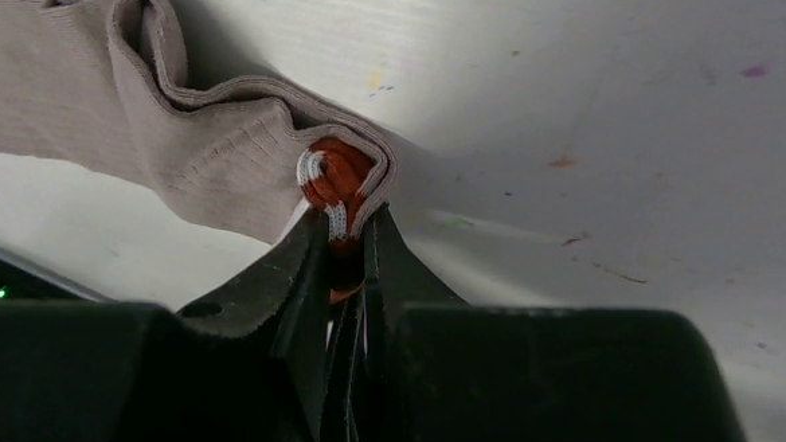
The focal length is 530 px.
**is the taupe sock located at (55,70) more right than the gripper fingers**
no

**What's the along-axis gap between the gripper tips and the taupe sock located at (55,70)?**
About 0.048 m along the axis.

